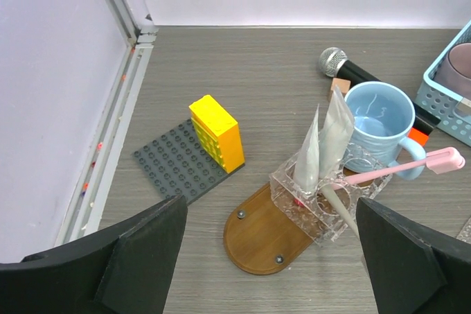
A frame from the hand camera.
**Question:** I'm about to grab the wooden board at pixel x=264, y=238. How wide is it? Measure in centimeters. Roughly is fine.
**Answer:** 9 cm

**Question:** The grey baseplate is how far from the camera? Measure in centimeters. Roughly is fine.
**Answer:** 45 cm

**Question:** Give me the direct distance from the grey baseplate at pixel x=183, y=171 to the pink toothbrush at pixel x=443, y=161. Measure in centimeters. Roughly is fine.
**Answer:** 34 cm

**Question:** What's the distance from my viewpoint to the black microphone? Measure in centimeters. Roughly is fine.
**Answer:** 52 cm

